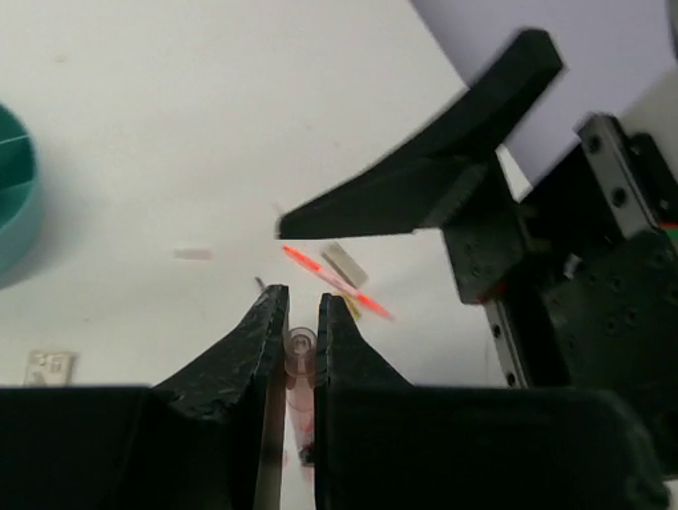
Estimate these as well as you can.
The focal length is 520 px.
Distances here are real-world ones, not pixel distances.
distance from the spot at pixel (125, 381) to the spot at pixel (126, 352): 2.5 centimeters.
camera-to-spot at pixel (184, 139) distance: 55.2 centimeters.
the spot at pixel (516, 68) distance from the spot at pixel (184, 139): 44.7 centimeters.
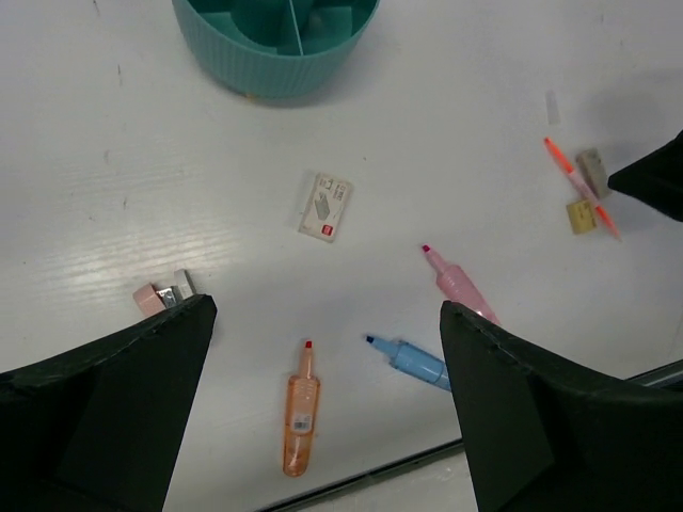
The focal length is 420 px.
distance from the spot at pixel (533, 392) to the spot at pixel (390, 332): 31.5 centimeters.
camera-to-spot at pixel (26, 432) distance: 6.2 centimeters.
the spot at pixel (665, 243) distance from the spot at pixel (26, 432): 59.4 centimeters.
